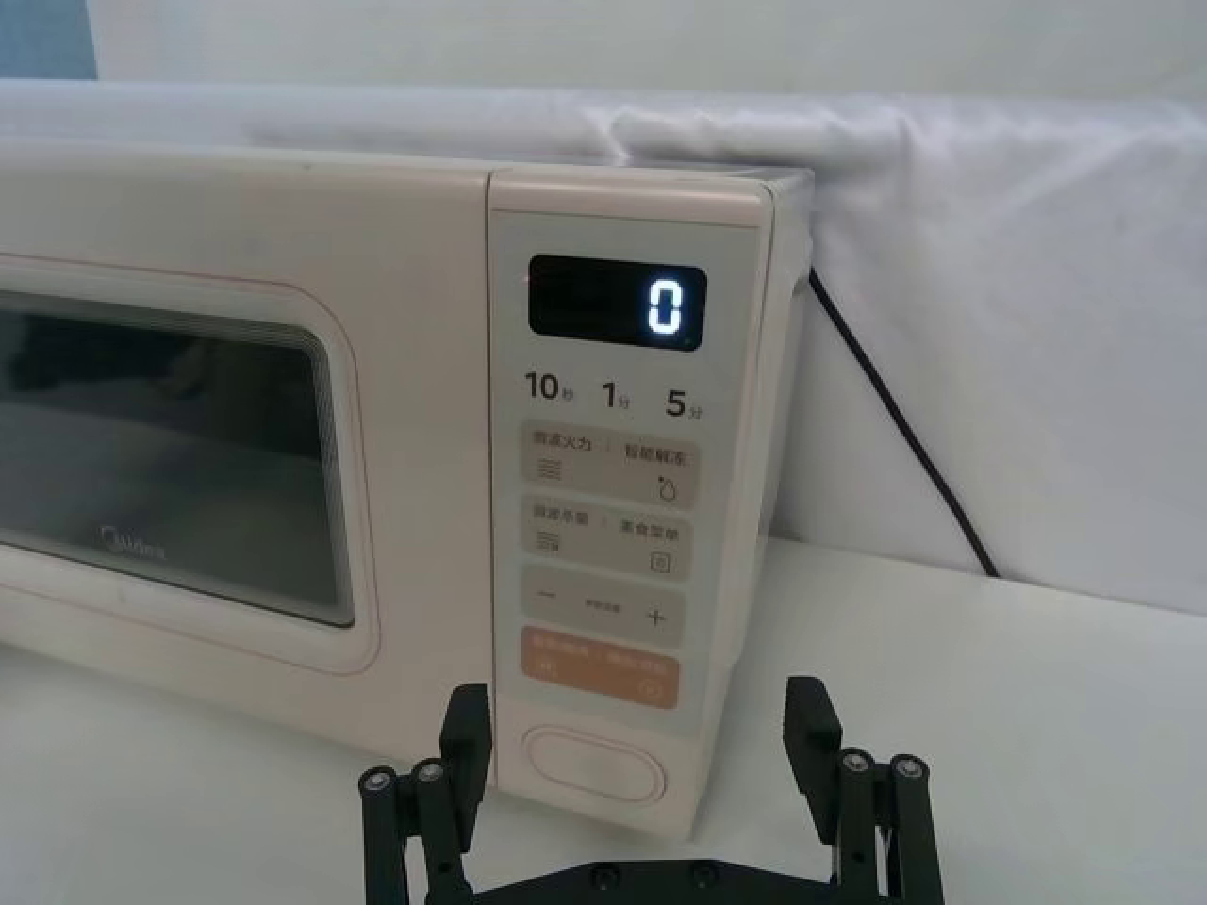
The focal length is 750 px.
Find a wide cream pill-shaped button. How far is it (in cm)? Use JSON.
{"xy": [595, 764], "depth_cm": 28.4}
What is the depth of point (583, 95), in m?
0.488
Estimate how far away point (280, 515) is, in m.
0.294
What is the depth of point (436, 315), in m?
0.235
